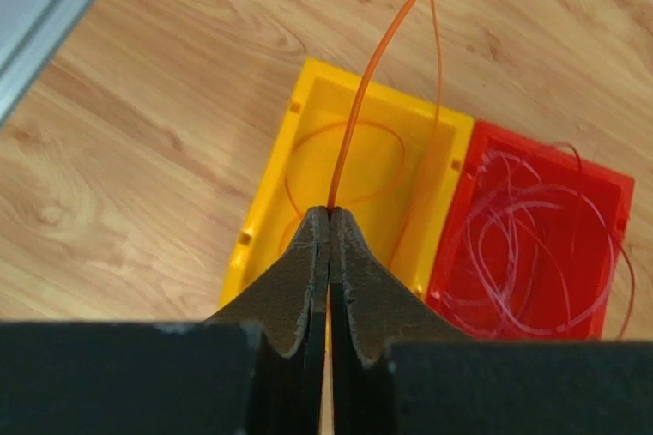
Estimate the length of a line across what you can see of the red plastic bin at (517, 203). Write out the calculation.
Real size ≈ 11.8 cm
Opposite edges: (446, 220), (615, 263)
Size in pixels = √((615 - 446)² + (263 - 220)²) = 174 px
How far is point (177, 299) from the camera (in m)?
0.403
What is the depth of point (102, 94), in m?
0.419
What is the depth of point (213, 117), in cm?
42.8
